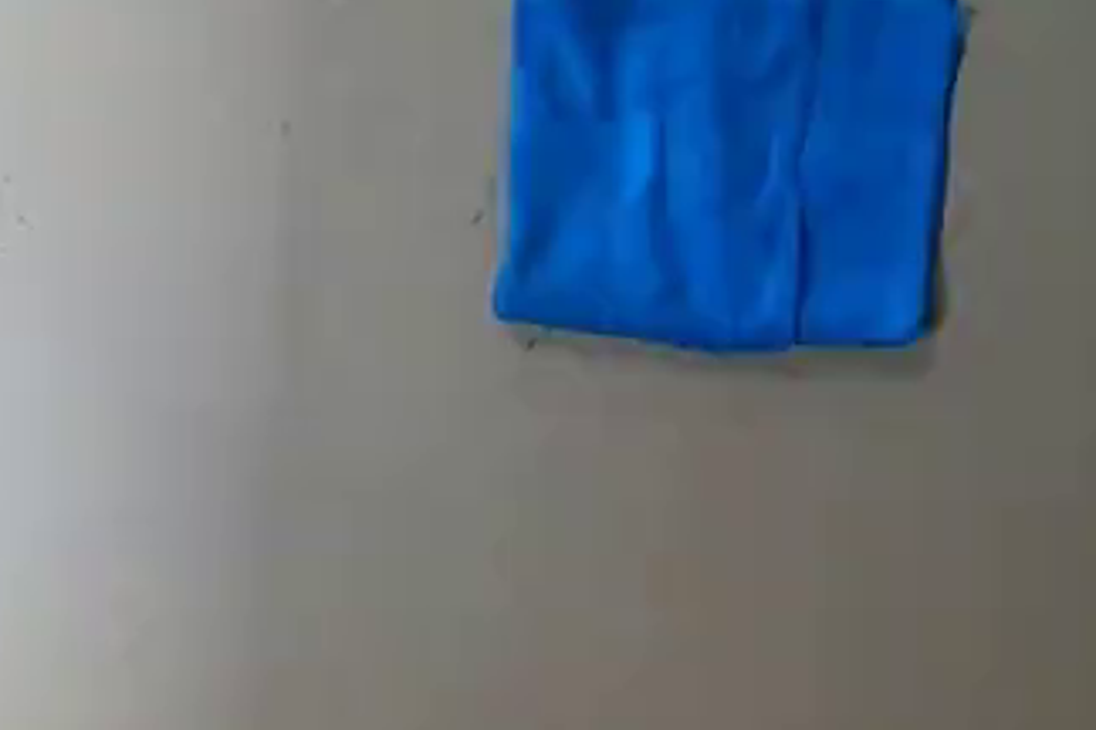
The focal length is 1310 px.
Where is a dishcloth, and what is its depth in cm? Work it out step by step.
Location: (732, 147)
Opposite edges: (512, 74), (951, 107)
Span in the image = √((951 - 512)² + (107 - 74)²) = 440 px
Actual span ≈ 17.1 cm
Depth = focal length · actual span / span in the image = 1310 · 17.1 / 440 = 50.9 cm
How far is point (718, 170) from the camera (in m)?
0.508
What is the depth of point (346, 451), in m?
0.551
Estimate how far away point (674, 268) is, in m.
0.519
